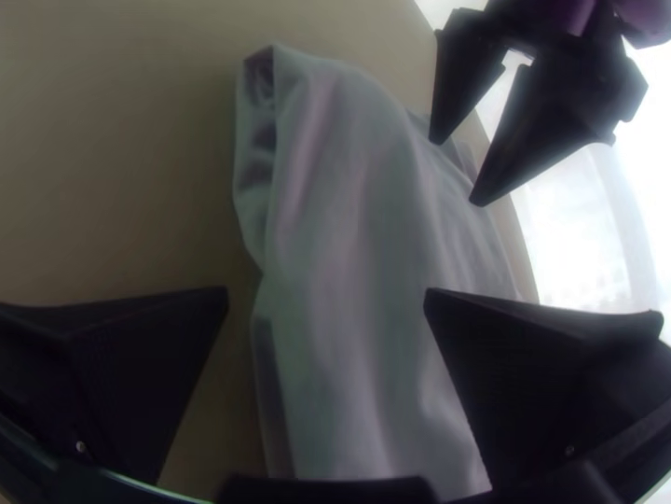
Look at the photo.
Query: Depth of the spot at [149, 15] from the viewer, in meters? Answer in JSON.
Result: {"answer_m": 0.129}
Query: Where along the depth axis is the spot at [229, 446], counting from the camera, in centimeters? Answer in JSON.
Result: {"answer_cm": 11.1}
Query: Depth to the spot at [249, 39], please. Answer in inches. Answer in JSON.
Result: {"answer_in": 6.8}
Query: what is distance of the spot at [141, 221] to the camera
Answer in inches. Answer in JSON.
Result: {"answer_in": 4.5}
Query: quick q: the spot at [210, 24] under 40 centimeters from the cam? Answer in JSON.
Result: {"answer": true}
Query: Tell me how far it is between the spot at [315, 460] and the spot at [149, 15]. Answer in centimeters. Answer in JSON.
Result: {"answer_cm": 24.8}
